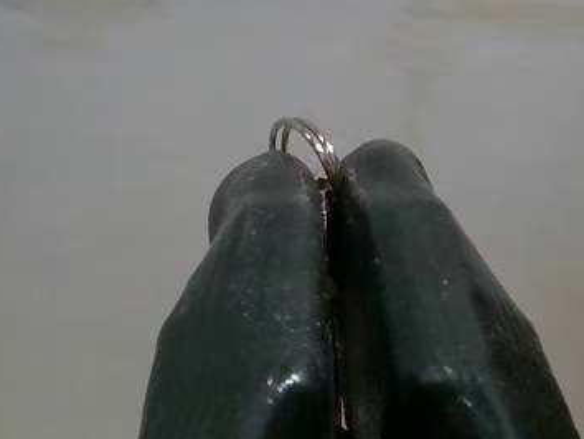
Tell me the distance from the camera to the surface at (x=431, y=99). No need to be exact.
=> approx. 44 cm
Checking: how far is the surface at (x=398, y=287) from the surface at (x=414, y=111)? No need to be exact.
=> approx. 39 cm
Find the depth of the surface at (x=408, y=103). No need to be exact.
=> approx. 44 cm
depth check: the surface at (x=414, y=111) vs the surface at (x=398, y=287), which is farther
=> the surface at (x=414, y=111)
